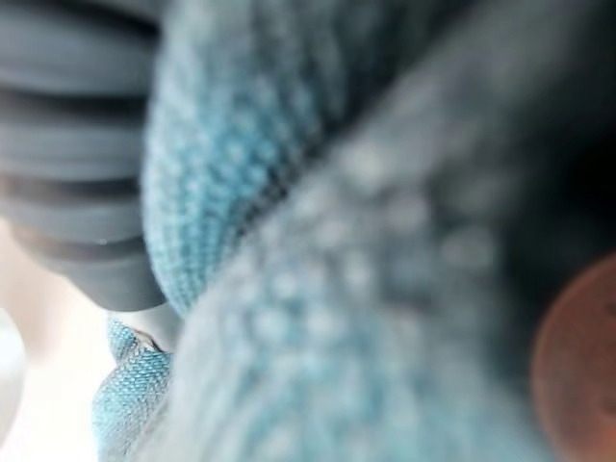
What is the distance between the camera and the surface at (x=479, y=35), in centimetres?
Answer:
The surface at (x=479, y=35) sits about 7.5 centimetres away.
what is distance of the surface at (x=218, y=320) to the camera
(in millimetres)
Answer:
55 millimetres from the camera.
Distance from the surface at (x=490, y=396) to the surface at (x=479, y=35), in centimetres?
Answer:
roughly 8.8 centimetres
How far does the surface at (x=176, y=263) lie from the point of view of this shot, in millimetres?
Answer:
Looks like 64 millimetres.
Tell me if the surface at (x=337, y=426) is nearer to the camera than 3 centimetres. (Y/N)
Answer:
N.
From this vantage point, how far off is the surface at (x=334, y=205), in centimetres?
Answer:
Approximately 4.9 centimetres.
